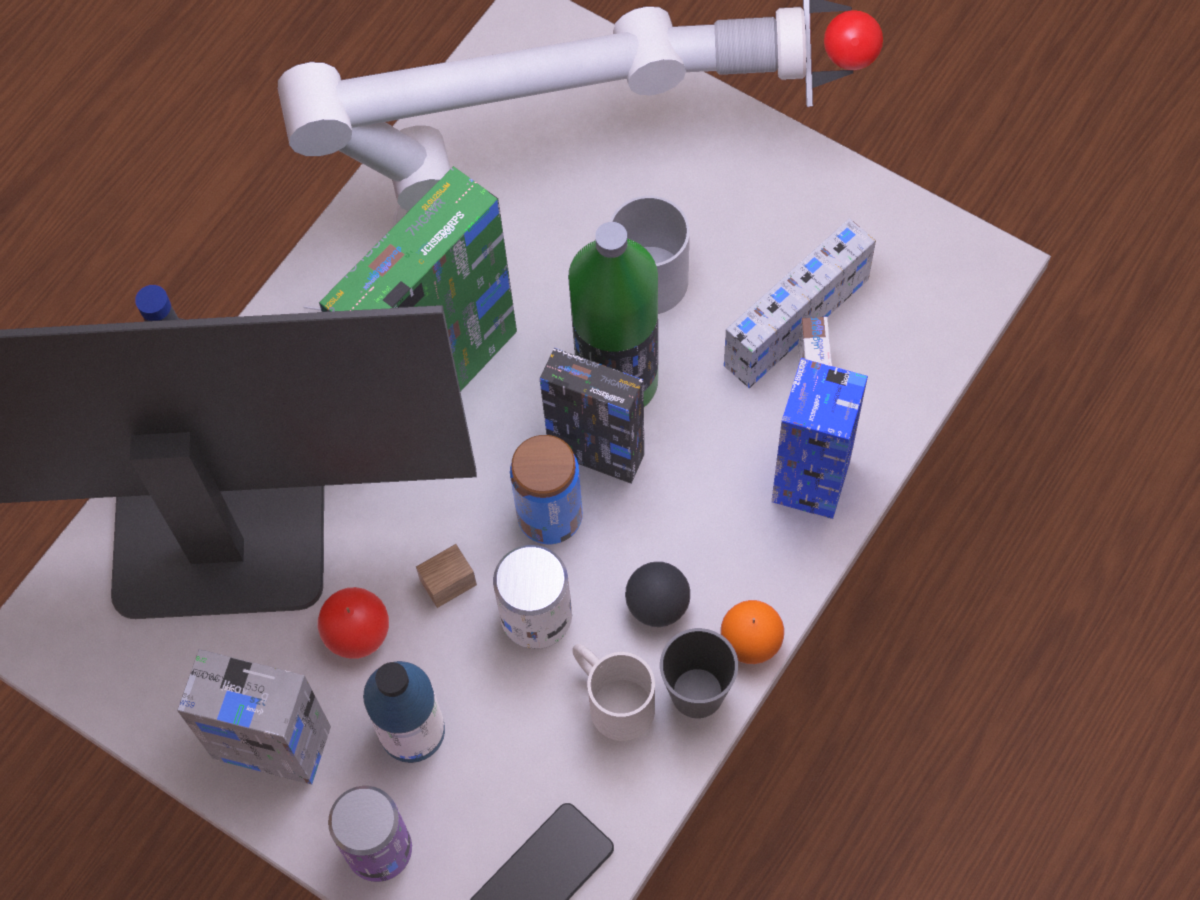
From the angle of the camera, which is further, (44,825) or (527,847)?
(44,825)

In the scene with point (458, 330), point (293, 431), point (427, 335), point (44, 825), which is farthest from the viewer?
point (44, 825)

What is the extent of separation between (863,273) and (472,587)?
21.47 inches

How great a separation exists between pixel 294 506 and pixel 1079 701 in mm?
1136

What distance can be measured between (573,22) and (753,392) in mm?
522

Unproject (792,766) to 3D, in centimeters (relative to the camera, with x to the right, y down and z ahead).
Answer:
(25.2, 41.4, 269.9)

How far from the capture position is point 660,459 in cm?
219.2

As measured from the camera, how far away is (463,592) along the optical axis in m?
2.135

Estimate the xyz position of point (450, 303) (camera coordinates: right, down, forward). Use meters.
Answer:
(-0.149, -0.146, 2.061)

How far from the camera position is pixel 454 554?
2111 millimetres

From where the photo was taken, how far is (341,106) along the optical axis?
2.028 metres

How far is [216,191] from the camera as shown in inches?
121.23

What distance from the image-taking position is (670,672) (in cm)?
205.2

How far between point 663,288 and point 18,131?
1.359 m

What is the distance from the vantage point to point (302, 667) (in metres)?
2.108

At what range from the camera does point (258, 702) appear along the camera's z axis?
1.917m

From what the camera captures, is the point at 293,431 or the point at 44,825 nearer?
the point at 293,431

